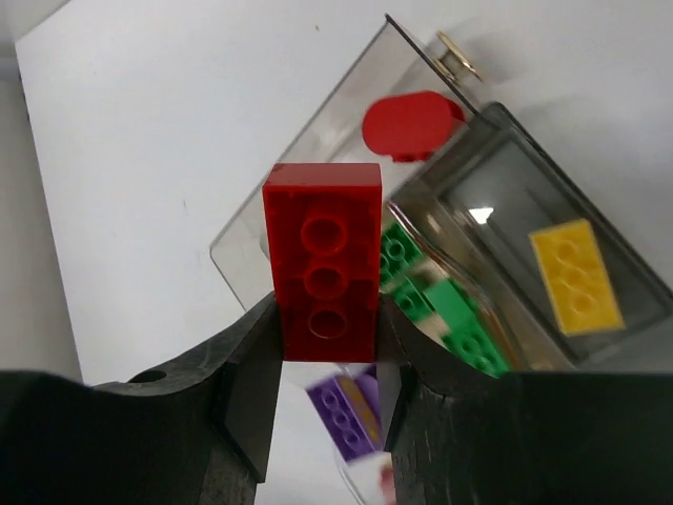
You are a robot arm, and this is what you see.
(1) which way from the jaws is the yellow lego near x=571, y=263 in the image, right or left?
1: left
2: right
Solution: 2
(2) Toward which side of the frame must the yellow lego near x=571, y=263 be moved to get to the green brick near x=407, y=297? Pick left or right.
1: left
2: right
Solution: 1
